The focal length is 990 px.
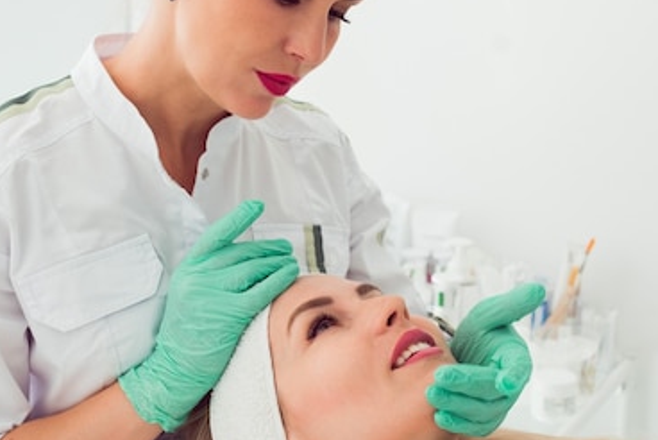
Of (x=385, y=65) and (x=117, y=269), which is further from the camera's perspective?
(x=385, y=65)

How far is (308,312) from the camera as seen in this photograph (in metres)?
1.10

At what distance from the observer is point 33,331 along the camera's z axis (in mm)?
1073

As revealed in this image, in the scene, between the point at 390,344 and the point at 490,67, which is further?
the point at 490,67

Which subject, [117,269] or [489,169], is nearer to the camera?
[117,269]

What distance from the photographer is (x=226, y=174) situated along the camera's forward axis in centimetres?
124

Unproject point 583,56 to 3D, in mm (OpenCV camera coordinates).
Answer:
(466, -299, 1832)

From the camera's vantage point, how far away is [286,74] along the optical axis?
3.49 feet

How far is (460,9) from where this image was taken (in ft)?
6.30

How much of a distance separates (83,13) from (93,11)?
1.3 inches

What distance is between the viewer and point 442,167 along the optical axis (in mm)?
2002

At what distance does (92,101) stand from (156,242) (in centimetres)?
18

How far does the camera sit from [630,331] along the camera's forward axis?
1.88 metres

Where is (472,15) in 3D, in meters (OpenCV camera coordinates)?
(0.27, -0.39, 1.91)

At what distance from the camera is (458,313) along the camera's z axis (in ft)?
5.80

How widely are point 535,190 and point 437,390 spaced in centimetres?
99

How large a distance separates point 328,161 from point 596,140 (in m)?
0.70

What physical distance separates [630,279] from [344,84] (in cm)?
69

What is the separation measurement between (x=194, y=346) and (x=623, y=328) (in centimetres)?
109

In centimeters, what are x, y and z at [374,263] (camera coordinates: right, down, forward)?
(6, 6, 141)

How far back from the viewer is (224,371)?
3.63ft
